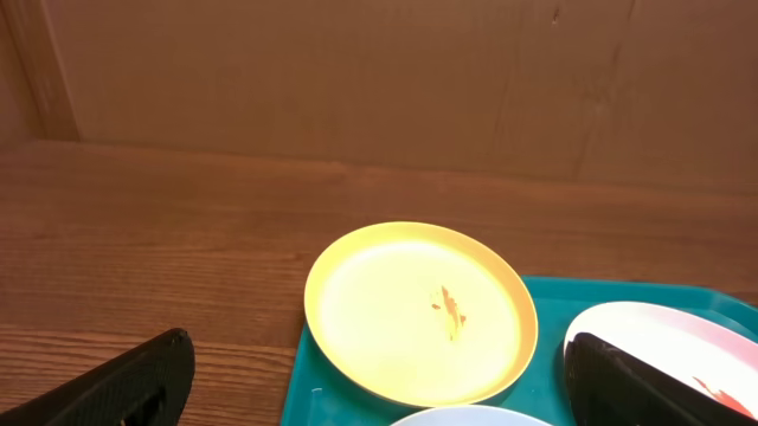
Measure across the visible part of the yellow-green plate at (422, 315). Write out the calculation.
True size: about 17.9 cm
Opposite edges: (307, 314), (535, 314)
Apparent size = 535 - 307 = 228 px
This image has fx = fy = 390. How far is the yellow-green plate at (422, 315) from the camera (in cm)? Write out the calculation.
Depth = focal length * true size / apparent size = 390 * 17.9 / 228 = 30.6 cm
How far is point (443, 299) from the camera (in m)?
0.330
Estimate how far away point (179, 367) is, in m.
0.089
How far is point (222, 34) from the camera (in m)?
0.522
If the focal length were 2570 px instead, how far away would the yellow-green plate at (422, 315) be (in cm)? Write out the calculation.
Depth = focal length * true size / apparent size = 2570 * 17.9 / 228 = 201.8 cm
